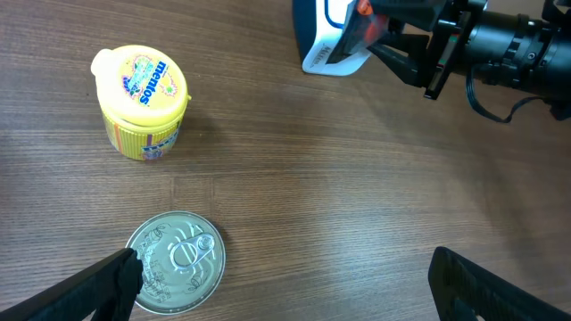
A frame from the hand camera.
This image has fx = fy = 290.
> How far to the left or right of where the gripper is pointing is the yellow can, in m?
0.087 m to the left
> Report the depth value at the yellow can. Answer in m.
0.177 m
